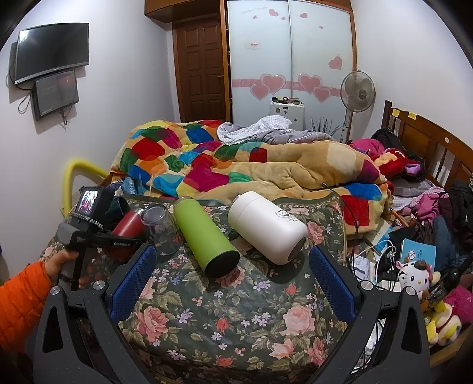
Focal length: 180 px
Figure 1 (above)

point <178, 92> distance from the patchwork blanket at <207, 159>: 236.8 cm.
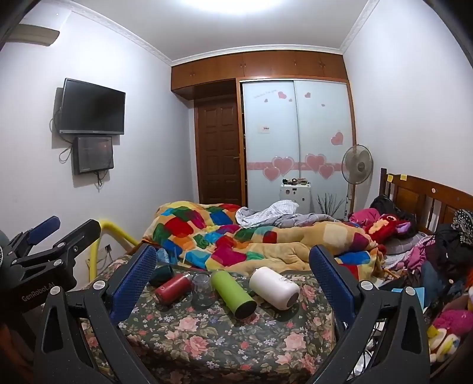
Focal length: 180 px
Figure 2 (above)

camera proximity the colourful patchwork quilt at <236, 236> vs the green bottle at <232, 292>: The green bottle.
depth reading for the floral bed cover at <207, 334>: 35.3 cm.
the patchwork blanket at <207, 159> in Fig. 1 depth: 74.3 cm.
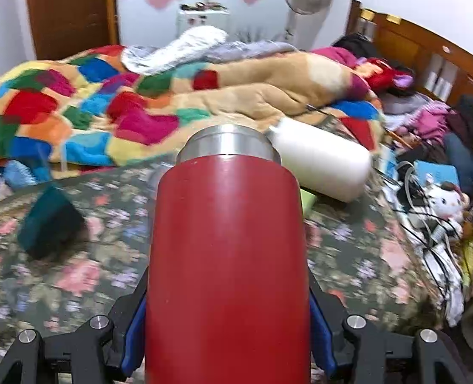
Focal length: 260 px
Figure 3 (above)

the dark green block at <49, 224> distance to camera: 23.9 cm.
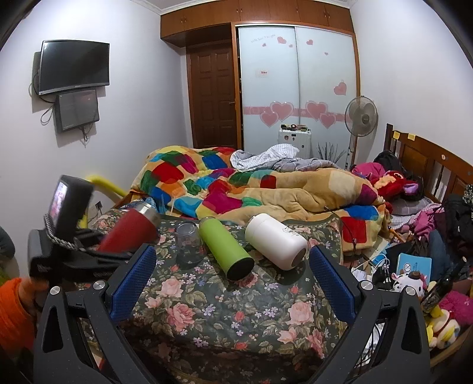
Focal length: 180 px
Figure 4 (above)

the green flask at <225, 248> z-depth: 37.4 cm.
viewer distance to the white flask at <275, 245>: 35.3 cm.
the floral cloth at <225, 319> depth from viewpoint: 28.2 cm.
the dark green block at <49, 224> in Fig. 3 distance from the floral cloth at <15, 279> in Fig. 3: 10.6 cm.
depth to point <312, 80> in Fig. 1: 160.6 cm.
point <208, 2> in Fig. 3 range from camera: 155.2 cm.
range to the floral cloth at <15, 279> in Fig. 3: 23.3 cm.
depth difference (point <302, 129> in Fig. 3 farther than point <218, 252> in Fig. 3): 25.5 cm.
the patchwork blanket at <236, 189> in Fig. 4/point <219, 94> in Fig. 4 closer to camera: The patchwork blanket at <236, 189> in Fig. 4.
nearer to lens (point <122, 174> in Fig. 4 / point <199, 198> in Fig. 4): Point <199, 198> in Fig. 4.
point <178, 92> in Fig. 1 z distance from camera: 245.6 cm.
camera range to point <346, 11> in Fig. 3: 137.0 cm.
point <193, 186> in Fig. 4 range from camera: 95.3 cm.
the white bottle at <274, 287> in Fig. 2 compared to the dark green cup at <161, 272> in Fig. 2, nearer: The white bottle.
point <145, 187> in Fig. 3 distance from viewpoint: 34.6 cm.
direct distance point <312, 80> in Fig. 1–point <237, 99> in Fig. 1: 91.2 cm.
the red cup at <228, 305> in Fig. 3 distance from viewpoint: 6.5 cm.
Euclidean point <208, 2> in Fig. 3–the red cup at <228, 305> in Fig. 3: 207.6 cm.
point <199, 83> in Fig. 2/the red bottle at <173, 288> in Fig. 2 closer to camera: The red bottle at <173, 288> in Fig. 2.
